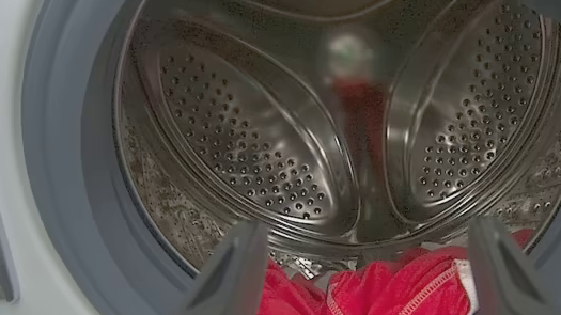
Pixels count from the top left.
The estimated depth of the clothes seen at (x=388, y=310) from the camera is 14.0 inches.
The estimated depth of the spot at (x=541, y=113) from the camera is 21.9 inches.
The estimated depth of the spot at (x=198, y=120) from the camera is 26.4 inches.
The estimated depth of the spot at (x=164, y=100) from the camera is 26.2 inches.
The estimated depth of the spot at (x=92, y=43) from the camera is 10.1 inches.
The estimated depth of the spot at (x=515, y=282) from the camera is 3.1 inches.
